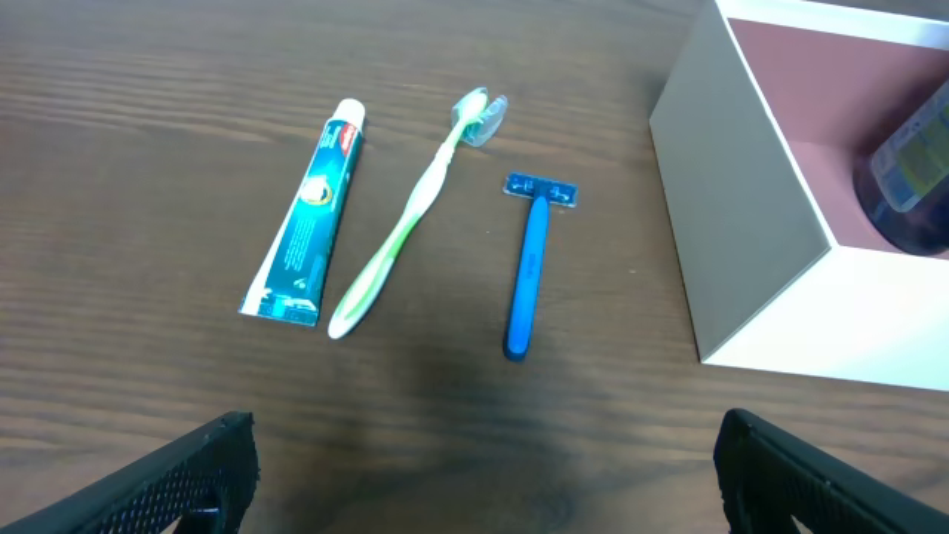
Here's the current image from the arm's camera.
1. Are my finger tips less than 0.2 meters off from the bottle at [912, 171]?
no
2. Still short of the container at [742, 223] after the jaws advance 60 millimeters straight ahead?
yes
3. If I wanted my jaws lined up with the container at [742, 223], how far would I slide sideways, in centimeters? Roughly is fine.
right: 12 centimeters
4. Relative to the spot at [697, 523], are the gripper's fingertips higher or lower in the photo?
higher
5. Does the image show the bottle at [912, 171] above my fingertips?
yes
